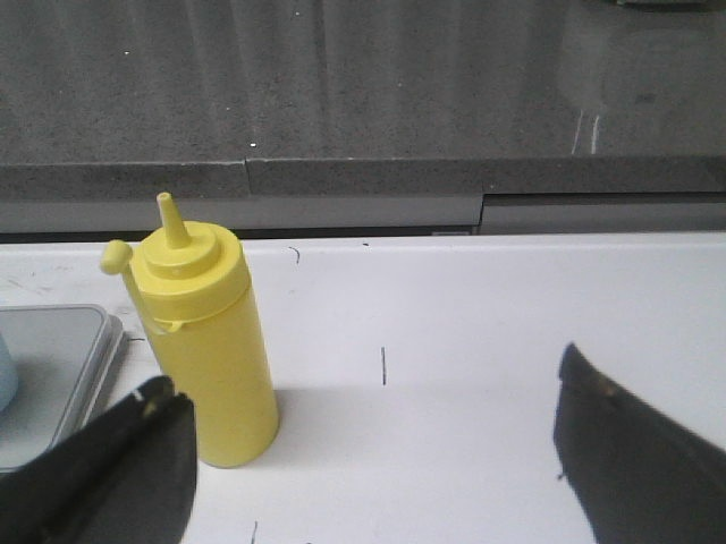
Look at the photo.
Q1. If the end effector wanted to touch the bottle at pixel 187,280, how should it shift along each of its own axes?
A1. 90 millimetres left, 37 millimetres down and 160 millimetres forward

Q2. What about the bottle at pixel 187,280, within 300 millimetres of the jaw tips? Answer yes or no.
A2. yes

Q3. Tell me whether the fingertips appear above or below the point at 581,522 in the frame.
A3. above

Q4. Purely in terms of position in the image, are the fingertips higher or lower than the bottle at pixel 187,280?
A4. lower

